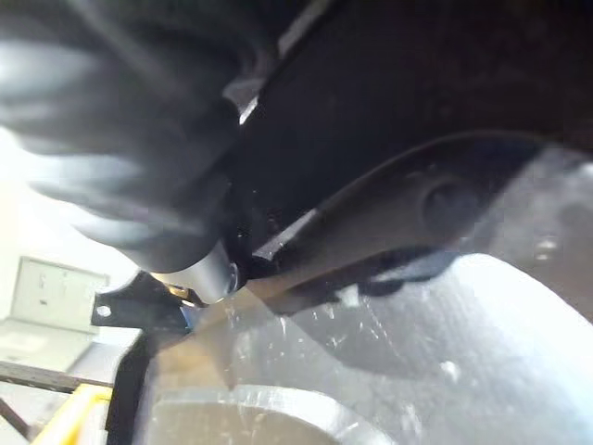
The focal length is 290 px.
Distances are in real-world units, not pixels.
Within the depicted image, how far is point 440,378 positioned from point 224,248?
3.47 inches

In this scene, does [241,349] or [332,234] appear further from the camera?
[241,349]

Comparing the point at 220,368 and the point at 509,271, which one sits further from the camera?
the point at 220,368

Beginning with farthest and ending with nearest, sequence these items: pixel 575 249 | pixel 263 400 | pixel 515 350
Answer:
pixel 263 400, pixel 515 350, pixel 575 249

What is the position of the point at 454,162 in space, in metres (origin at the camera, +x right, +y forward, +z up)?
(0.049, 0.084, 0.021)

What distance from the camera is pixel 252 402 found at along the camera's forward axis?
149 mm

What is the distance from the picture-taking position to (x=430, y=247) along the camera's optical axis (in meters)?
0.09

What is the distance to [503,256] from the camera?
7.4 cm

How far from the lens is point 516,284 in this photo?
0.07 metres

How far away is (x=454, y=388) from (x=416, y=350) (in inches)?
0.62

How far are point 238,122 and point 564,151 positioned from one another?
0.267ft

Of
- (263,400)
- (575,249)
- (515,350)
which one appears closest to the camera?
(575,249)

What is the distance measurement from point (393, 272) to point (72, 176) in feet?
0.28

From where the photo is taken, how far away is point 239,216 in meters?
0.12

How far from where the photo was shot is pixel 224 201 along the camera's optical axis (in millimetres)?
111

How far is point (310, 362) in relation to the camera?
13.4cm

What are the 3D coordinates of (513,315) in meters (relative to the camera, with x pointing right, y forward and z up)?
(0.061, 0.078, -0.021)

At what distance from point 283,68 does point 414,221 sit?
2.49 inches

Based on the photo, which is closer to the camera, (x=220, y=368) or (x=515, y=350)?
(x=515, y=350)

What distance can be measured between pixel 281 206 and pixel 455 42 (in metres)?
0.08

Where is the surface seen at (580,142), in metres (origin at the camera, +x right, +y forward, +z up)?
(0.078, 0.076, 0.025)

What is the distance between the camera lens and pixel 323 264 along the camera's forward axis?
0.11 meters

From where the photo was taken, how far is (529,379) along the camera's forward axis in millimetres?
86
